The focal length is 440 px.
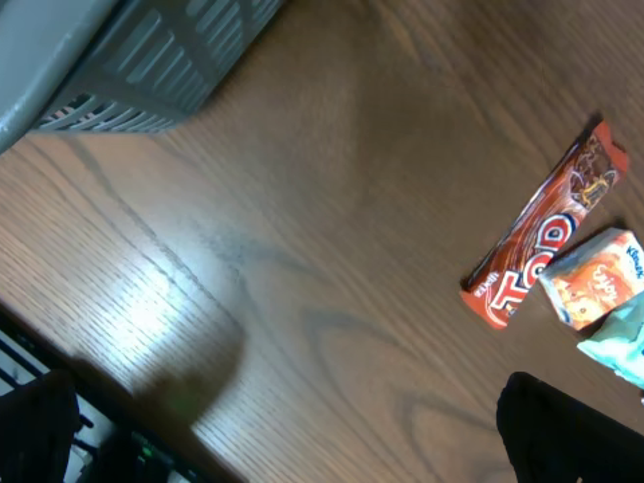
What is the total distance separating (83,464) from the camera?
34.1 centimetres

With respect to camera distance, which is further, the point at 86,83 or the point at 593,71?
the point at 593,71

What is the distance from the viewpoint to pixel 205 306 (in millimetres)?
368

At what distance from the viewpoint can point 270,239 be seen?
14.39 inches

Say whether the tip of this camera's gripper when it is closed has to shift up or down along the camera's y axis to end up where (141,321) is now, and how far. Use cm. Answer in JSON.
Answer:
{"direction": "down", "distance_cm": 3.5}

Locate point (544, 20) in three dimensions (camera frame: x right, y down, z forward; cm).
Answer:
(17.6, -17.6, 36.0)

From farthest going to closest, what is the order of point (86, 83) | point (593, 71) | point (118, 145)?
point (593, 71) > point (118, 145) > point (86, 83)

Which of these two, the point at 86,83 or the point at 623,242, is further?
the point at 623,242

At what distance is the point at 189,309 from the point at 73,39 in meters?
0.29

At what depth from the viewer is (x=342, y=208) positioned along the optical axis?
14.44 inches

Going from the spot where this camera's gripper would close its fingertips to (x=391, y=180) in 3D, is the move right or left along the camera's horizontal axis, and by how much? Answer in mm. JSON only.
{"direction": "right", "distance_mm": 65}

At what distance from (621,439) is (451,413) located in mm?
358

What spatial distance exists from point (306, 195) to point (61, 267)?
21.9 centimetres

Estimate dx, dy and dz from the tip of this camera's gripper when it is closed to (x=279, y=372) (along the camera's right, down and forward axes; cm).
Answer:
(-2.9, 8.1, 28.6)

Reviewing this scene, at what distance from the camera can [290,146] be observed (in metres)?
0.36

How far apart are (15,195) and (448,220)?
365 millimetres

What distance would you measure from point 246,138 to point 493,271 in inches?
8.96

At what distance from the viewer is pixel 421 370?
39.0 cm

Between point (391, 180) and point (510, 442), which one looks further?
point (391, 180)

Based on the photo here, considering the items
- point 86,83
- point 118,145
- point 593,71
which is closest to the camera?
point 86,83

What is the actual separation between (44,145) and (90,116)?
0.21 m

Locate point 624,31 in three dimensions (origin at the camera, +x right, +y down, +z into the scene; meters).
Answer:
(0.241, -0.168, 0.366)

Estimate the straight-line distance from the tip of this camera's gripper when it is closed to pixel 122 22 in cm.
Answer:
11.4

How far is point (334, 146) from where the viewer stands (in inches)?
14.16

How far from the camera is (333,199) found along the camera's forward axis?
1.198ft

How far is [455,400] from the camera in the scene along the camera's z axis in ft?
1.30

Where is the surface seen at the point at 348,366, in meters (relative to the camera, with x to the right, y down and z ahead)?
(0.022, 0.110, 0.384)
